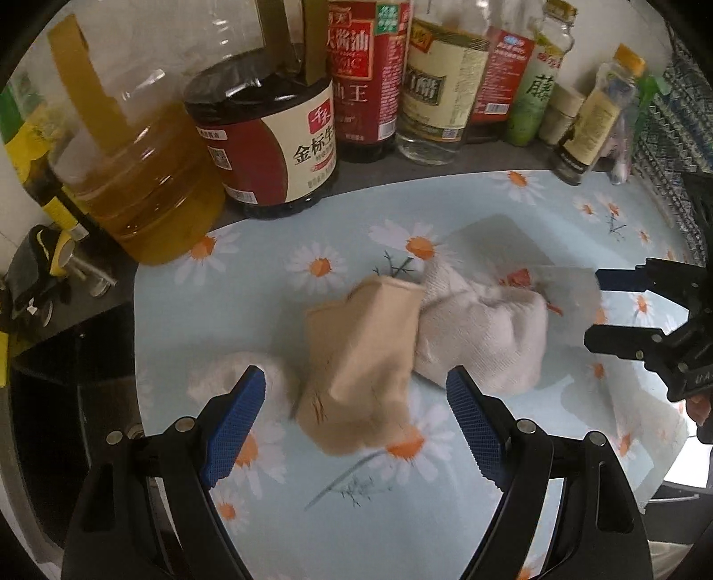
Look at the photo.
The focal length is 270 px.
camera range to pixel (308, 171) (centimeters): 17.7
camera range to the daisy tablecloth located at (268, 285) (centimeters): 18.7
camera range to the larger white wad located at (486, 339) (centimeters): 12.5
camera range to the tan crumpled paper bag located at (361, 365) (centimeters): 11.3
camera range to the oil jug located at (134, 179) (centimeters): 12.3
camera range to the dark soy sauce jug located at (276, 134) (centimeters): 13.5
